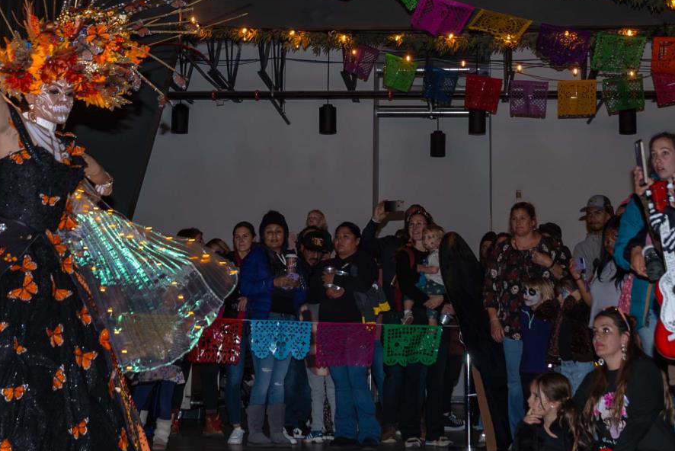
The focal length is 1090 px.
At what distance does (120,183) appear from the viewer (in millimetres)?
11065

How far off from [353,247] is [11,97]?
4247 mm

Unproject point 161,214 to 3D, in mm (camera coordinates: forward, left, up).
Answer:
(13983, 2245, 146)

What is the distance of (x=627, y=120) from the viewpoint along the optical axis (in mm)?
13163

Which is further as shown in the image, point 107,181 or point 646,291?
point 646,291

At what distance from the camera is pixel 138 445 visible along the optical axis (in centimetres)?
368

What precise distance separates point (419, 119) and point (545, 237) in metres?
6.50

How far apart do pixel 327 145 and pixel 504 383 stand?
6.81m

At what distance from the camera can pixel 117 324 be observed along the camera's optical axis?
4.24m

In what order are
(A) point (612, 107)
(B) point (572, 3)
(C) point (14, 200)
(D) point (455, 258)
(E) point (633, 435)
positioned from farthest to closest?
(A) point (612, 107), (B) point (572, 3), (D) point (455, 258), (E) point (633, 435), (C) point (14, 200)

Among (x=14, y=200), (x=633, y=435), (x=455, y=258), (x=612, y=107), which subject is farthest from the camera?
(x=612, y=107)

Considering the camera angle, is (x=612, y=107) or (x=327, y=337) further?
(x=612, y=107)

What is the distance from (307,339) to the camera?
765 centimetres

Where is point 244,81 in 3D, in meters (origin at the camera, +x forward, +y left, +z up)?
(13.93, 1.19, 1.84)

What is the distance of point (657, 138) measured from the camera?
4.64 m

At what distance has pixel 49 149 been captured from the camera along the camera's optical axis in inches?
147

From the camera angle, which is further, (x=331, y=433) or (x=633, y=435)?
(x=331, y=433)

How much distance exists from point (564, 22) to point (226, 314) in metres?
4.69

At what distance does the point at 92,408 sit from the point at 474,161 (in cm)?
1046

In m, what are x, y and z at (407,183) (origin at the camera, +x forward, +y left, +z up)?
(13.62, -0.87, 0.53)

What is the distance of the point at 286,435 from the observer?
768 cm

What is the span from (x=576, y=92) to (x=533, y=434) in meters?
7.84

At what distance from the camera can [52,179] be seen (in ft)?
12.3
